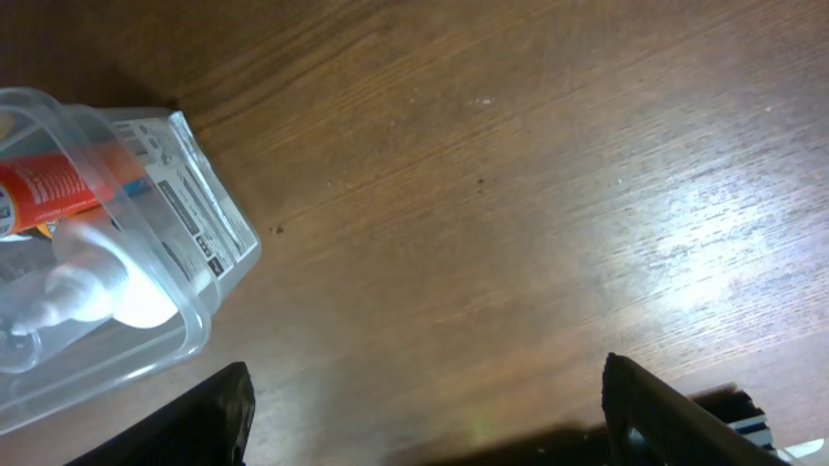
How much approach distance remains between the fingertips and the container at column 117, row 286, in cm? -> In the gripper's forward direction, the gap from the tips to the container at column 117, row 286 measures 7.8 cm.
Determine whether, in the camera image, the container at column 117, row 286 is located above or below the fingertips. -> In the camera image, the container at column 117, row 286 is above the fingertips.
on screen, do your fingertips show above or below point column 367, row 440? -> The fingertips appear above point column 367, row 440 in the shot.
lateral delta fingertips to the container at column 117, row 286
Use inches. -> The lateral move that lines the hand up with the container at column 117, row 286 is 4.9 in to the left.
